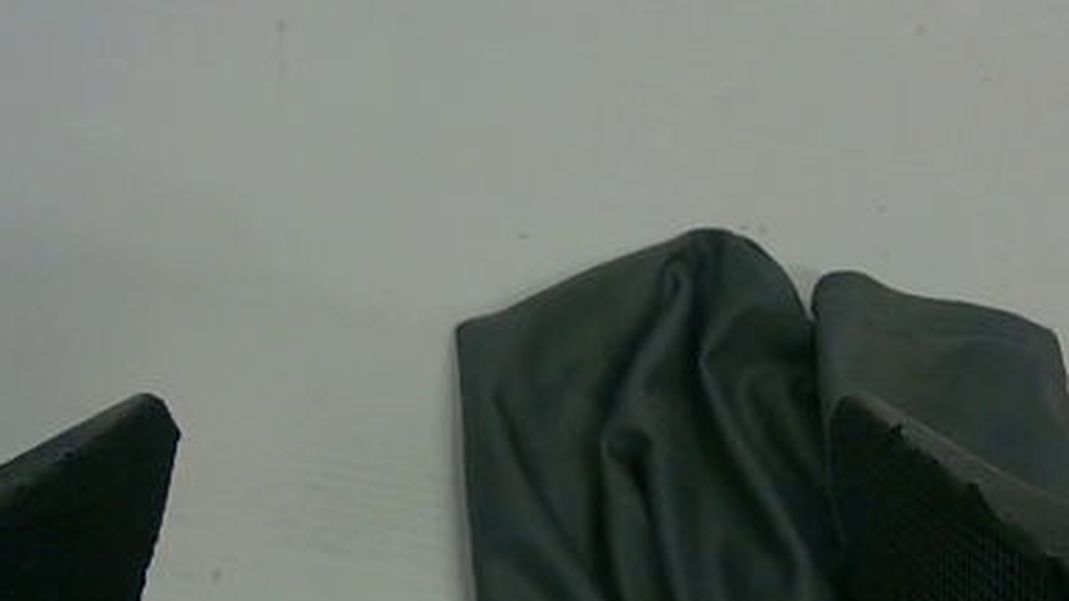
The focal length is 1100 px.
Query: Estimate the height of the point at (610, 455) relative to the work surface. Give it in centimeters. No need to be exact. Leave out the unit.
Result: 2
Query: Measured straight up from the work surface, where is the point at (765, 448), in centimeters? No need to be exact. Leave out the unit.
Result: 2
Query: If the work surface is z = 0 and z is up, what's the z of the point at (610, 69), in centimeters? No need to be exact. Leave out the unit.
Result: 0
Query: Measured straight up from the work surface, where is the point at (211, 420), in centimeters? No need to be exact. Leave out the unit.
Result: 0
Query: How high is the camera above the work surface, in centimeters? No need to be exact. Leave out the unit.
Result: 38
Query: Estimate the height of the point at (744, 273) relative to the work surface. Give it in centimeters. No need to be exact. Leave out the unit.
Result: 2
